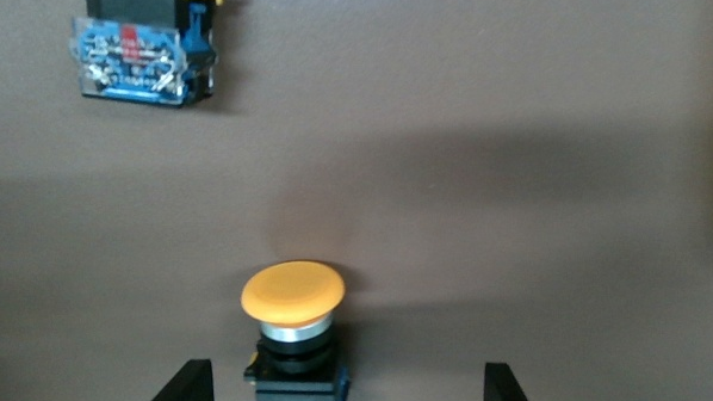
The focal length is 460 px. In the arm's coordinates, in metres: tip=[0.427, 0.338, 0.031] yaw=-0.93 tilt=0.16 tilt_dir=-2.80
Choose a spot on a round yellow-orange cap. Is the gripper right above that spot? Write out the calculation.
Round yellow-orange cap: pixel (290, 294)
Spot straight below the gripper: (363, 317)
Offset right in the image ≈ -0.024 m
Offset up in the image ≈ 0.024 m
Image right, in the arm's axes = (cos(yaw), sin(yaw)) = (cos(-0.93), sin(-0.93)) = (0.598, -0.802)
Image up, in the arm's axes = (-sin(yaw), cos(yaw)) = (0.802, 0.598)
Move = offset right × image right + offset up × image up = -0.024 × (0.598, -0.802) + 0.024 × (0.802, 0.598) = (0.005, 0.034) m
Target = tip + move = (0.427, 0.338) + (0.005, 0.034) = (0.432, 0.372) m
Length of the move = √(0.005² + 0.034²) = 0.034 m
Lined up (within 0.02 m)? 0.034 ≥ 0.02, so no
